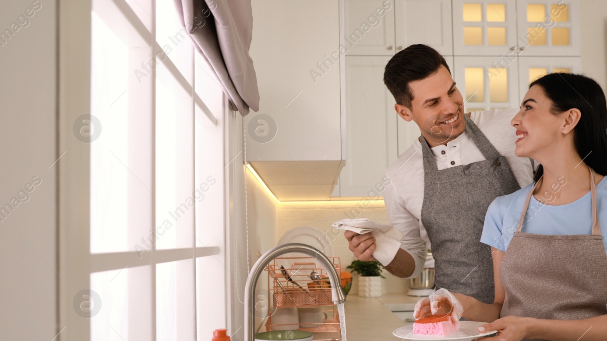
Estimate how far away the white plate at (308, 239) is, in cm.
209.0
